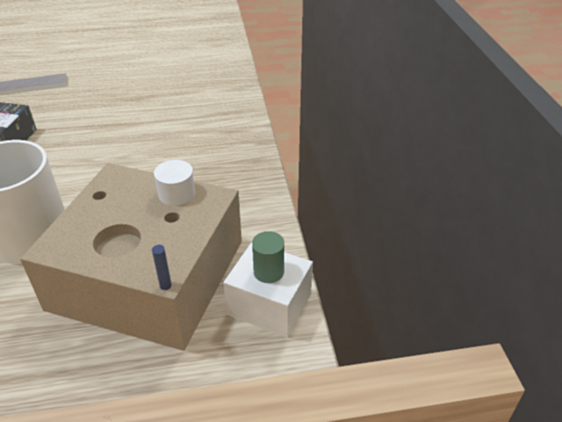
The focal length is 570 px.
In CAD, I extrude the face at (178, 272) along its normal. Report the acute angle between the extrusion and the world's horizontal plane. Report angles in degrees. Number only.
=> 90
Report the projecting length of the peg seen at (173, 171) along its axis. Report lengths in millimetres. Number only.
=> 27
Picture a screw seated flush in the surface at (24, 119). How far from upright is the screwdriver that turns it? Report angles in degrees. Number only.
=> 90
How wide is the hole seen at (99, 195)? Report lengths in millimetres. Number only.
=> 13
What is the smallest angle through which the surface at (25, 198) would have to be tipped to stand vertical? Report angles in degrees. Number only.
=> 0
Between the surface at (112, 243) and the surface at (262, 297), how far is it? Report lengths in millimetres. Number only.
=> 145
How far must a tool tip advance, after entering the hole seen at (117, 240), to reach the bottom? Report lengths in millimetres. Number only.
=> 12
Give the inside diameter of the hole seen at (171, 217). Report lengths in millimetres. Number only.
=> 14
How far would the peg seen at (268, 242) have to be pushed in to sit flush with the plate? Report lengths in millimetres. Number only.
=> 36
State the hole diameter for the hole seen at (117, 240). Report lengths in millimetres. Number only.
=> 41
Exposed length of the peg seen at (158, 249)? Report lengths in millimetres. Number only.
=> 42
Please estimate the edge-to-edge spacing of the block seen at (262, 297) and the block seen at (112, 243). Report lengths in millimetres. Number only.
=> 20
